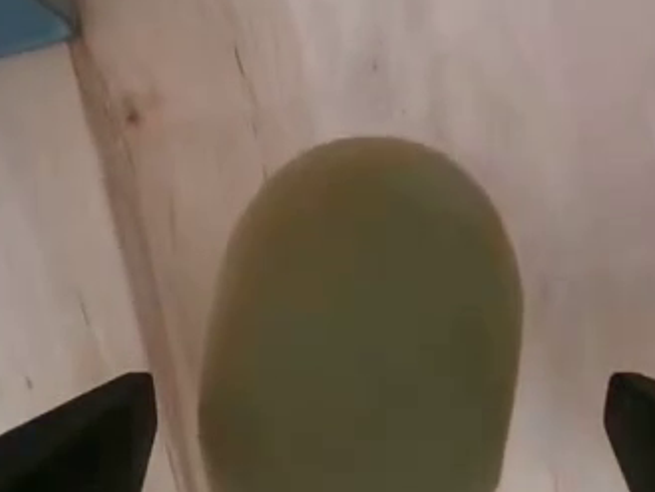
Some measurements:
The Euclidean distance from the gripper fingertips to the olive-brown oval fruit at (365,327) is 1.9 cm.
